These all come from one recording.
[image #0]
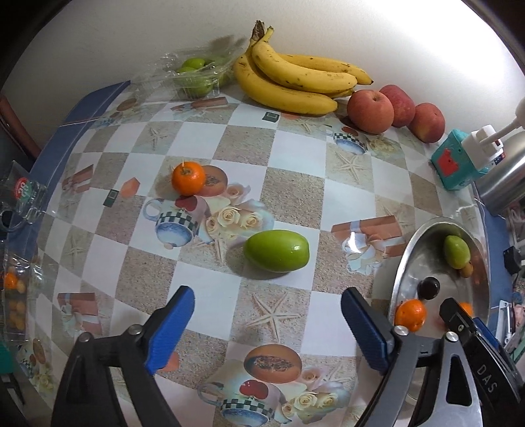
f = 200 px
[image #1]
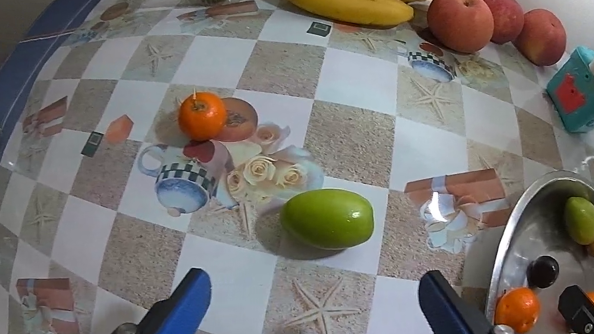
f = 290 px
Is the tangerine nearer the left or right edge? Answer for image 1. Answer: Right
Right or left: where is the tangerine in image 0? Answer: Right
